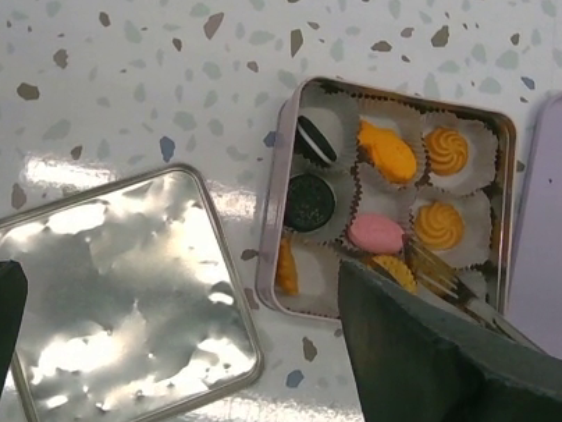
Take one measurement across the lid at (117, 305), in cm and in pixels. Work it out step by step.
Real size ≈ 18.5 cm
Endpoints: (78, 193), (157, 418)
Size in the image = sqrt((157 - 78)^2 + (418 - 193)^2) = 238 px
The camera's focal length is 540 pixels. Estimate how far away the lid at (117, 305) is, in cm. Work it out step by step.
Distance from the camera = focal length * real size / size in the image = 540 * 18.5 / 238 = 42.0 cm
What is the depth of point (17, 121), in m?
0.440
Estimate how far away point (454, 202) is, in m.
0.456
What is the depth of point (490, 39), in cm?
49.8
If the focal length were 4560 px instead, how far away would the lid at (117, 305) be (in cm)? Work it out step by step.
Distance from the camera = focal length * real size / size in the image = 4560 * 18.5 / 238 = 354.5 cm
